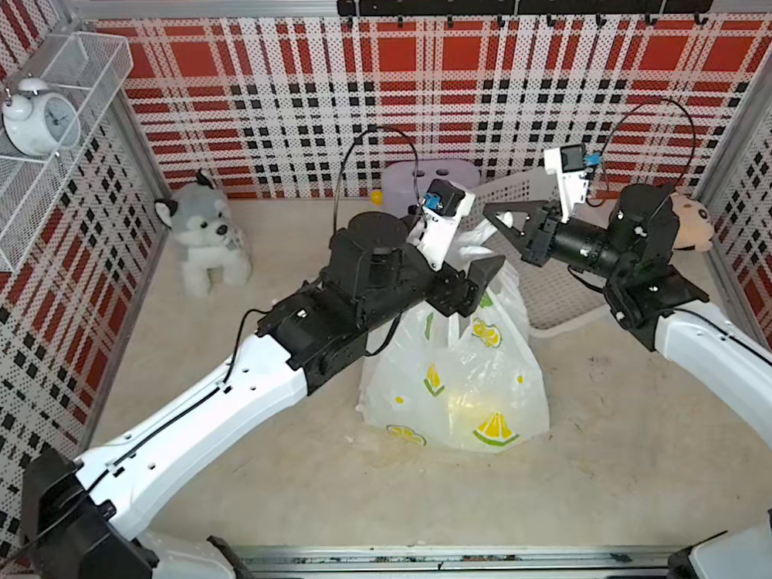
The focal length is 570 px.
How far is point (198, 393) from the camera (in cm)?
46.7
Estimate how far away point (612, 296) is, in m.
0.647
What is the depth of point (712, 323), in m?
0.566
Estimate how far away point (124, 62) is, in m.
0.929
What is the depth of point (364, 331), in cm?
53.5
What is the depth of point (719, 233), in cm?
123.3
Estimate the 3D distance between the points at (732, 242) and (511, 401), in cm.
68.0
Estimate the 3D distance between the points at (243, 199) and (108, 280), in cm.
34.5
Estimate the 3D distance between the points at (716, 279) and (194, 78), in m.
1.084
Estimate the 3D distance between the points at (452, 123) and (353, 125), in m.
0.199
